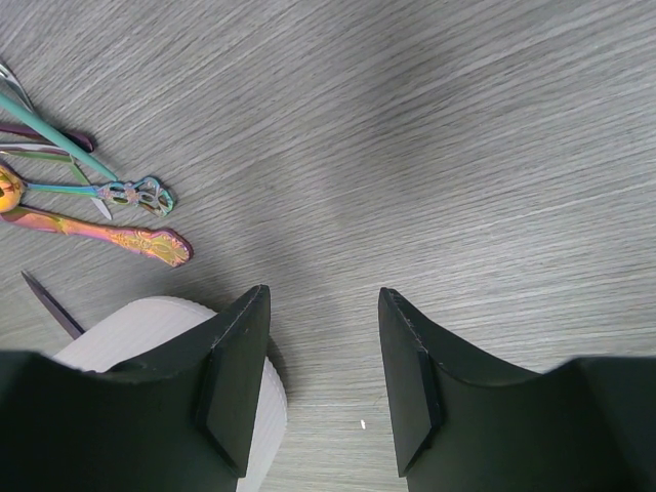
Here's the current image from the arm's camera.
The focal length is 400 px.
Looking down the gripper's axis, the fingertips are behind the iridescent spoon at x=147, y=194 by 9.7 centimeters.
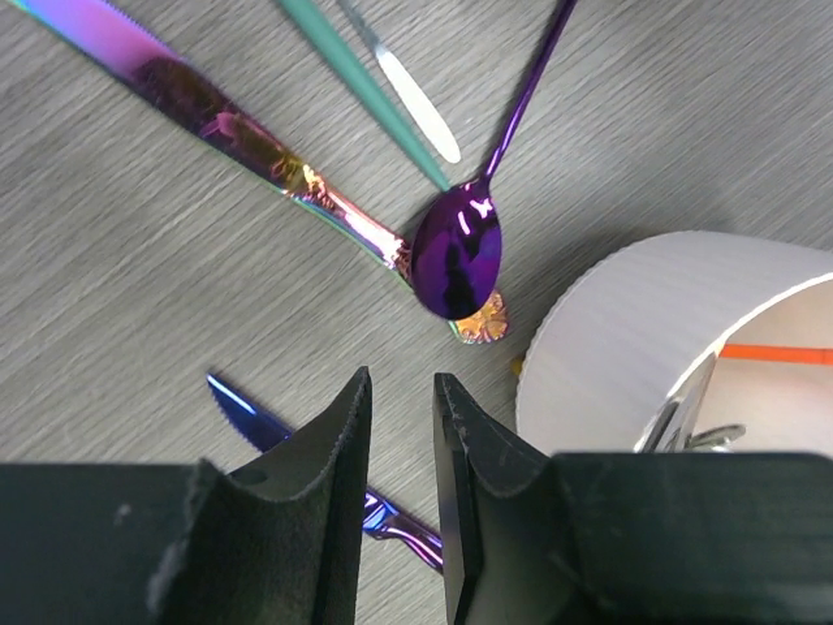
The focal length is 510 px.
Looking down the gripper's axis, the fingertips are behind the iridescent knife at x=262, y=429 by 2.1 centimeters.
